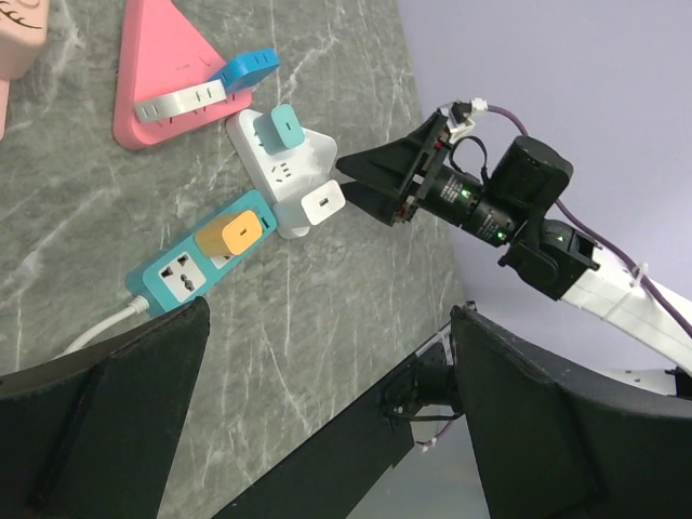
For this image, determine the depth of the spot at 475,496. Report lengths in centimetres.
=> 80.4 cm.
What's the distance between the spot at 388,481 and the spot at 664,131 (centimetres)?
=> 68.0 cm.
So how far away from us is the spot at 257,310 in this picture (centimetres)?
=> 46.4 cm.
dist the spot at 217,185 to the spot at 475,496 (centimetres)?
=> 74.7 cm.
Next: the spot at 217,185 or the spot at 664,131, which is closer to the camera?
=> The spot at 217,185.
How much distance separates the camera from the spot at 119,58 (centimetres)?
=> 37.8 cm.
